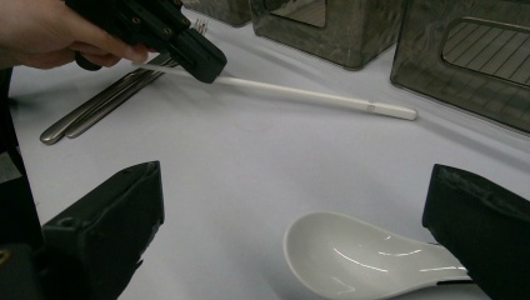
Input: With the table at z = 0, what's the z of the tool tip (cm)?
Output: about 6 cm
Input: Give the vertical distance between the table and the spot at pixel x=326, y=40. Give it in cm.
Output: about 2 cm
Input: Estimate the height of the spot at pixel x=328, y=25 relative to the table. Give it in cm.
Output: about 4 cm
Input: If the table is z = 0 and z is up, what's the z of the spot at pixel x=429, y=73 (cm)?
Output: about 2 cm
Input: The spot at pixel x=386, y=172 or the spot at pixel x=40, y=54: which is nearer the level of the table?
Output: the spot at pixel x=386, y=172
